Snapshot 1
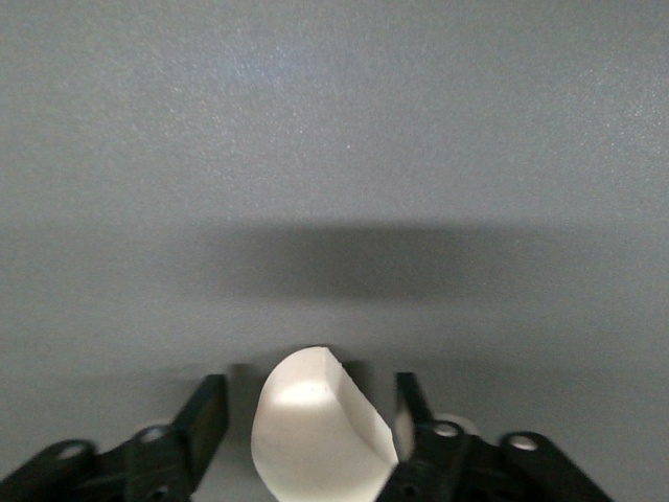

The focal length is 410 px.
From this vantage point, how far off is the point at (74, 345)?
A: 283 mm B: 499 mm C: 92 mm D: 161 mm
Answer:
D
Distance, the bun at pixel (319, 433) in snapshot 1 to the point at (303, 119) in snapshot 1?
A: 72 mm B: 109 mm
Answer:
B
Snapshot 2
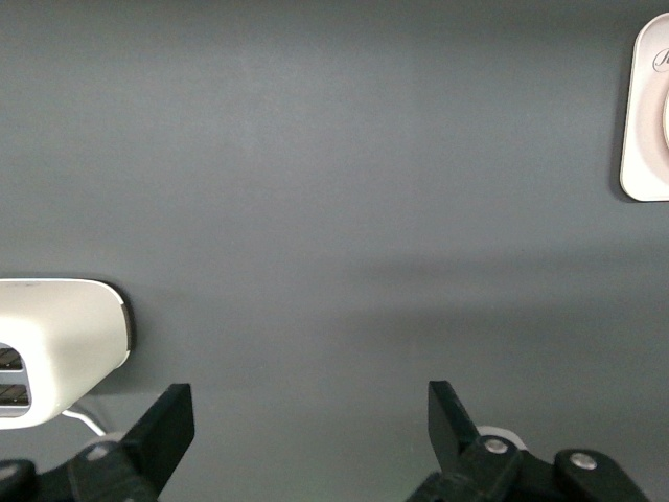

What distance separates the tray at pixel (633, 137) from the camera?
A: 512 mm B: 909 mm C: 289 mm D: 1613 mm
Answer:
A
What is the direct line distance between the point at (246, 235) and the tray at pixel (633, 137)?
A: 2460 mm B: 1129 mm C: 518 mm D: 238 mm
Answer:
C
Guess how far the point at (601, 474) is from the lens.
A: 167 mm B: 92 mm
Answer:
B
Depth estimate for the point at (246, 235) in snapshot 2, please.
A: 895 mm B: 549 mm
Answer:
B
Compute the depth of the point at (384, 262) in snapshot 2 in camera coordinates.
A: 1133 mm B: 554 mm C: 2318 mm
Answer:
B
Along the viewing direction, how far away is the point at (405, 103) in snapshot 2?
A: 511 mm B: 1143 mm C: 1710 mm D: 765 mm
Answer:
A
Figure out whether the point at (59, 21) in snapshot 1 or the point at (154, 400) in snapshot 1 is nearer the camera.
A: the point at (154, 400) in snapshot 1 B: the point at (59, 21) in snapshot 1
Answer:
B
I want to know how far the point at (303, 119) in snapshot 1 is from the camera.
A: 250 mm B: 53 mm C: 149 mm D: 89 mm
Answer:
C
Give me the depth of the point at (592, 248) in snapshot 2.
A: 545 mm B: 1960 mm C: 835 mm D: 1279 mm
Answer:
A
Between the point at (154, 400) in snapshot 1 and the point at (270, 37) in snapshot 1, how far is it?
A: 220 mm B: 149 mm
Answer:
B
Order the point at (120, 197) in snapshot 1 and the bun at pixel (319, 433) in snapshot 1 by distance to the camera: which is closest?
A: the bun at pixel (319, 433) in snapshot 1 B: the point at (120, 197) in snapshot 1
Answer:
A
